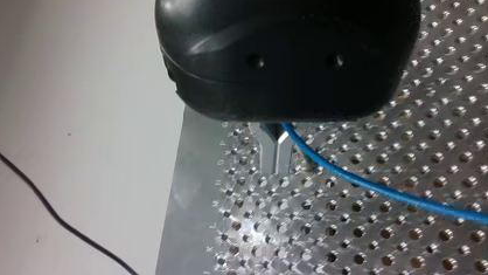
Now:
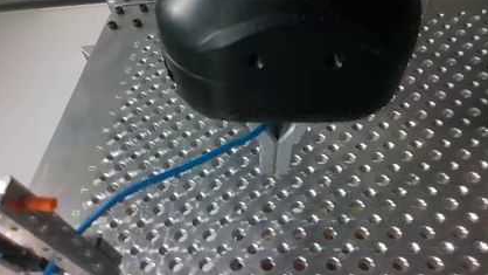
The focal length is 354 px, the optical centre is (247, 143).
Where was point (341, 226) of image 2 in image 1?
[438, 85]
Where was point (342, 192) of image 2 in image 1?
[440, 60]
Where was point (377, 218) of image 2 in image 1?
[469, 77]
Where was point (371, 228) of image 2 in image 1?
[464, 85]
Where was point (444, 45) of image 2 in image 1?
out of view
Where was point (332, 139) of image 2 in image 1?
[432, 17]
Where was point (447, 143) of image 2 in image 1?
out of view
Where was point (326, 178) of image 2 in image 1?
[426, 50]
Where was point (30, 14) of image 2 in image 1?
out of view
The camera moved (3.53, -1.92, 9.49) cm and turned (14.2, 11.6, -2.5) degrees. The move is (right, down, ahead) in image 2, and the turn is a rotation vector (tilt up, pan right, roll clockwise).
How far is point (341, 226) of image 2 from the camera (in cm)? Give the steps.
In image 1: (438, 85)
Lens distortion: small
Without the rotation = (438, 85) rotated by (-14.2, -11.6, 2.5) degrees = (353, 181)
Disparity in y = 181 - 226 = -45 px
Pixels from centre = 181 - 143 = 38 px
Depth = (focal length * move down - pixels from centre * move ahead) / disparity = (354 * (-1.92) - 38 * 9.49) / (-45) = (-679.68 - 360.62) / (-45) = -1040.3 / (-45) = 23.1 cm
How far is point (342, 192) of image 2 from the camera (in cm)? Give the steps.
In image 1: (440, 60)
Lens distortion: small
Without the rotation = (440, 60) rotated by (-14.2, -11.6, 2.5) degrees = (353, 159)
Disparity in y = 159 - 192 = -33 px
Pixels from centre = 159 - 143 = 16 px
Depth = (focal length * move down - pixels from centre * move ahead) / disparity = (354 * (-1.92) - 16 * 9.49) / (-33) = (-679.68 - 151.84) / (-33) = -831.52 / (-33) = 25.2 cm
